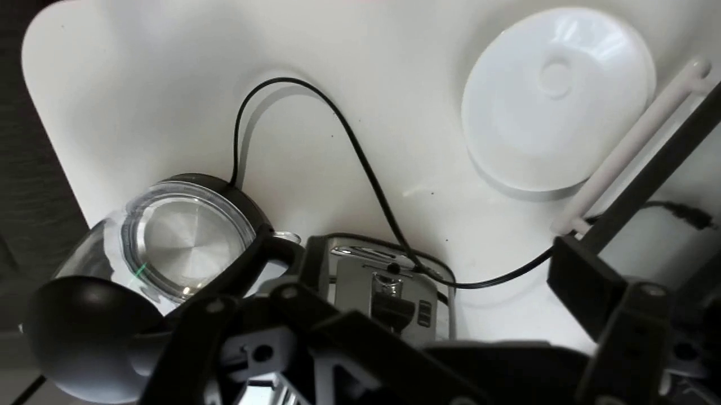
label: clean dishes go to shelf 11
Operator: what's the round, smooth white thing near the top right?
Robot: it looks like a white plate or saucer.
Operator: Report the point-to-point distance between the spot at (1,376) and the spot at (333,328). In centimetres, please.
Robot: 147.5cm
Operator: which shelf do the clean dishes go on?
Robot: shelf 11
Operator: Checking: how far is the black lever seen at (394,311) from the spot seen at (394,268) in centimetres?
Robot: 8.8cm
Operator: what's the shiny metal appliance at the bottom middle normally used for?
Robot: it's normally used for toasting bread.
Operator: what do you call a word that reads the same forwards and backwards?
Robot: it's called a palindrome.
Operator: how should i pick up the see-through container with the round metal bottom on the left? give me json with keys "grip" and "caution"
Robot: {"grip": "hold it by its handle and keep it upright", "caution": "check it isn't hot, and don't knock the clear sides"}
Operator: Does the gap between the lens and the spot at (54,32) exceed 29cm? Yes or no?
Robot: yes
